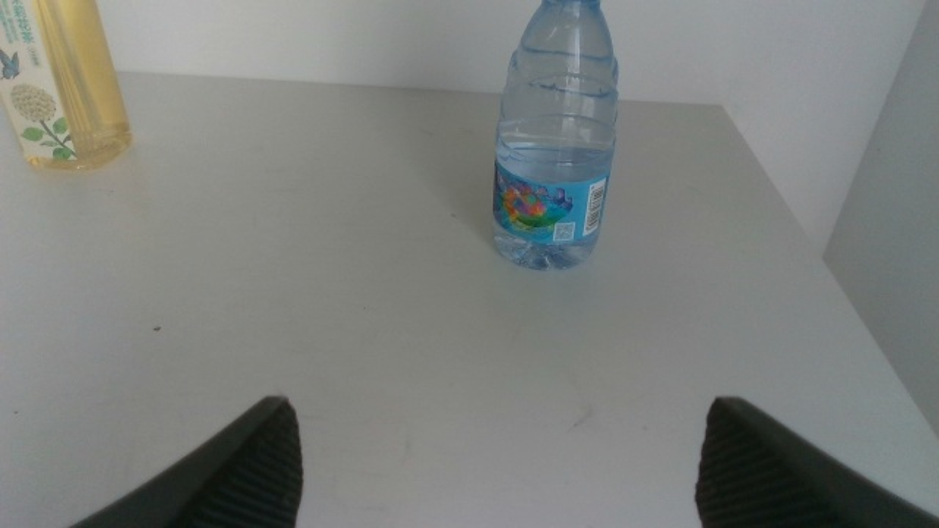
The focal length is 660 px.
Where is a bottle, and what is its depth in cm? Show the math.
Location: (555, 132)
Edge pixels: (498, 130), (614, 137)
Size in pixels = sqrt((614 - 498)^2 + (137 - 130)^2) = 116 px
True size: about 6.2 cm
Depth = focal length * true size / size in pixels = 660 * 6.2 / 116 = 35.3 cm
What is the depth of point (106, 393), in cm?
30.2
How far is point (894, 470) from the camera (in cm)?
28.5
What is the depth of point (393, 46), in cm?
59.7
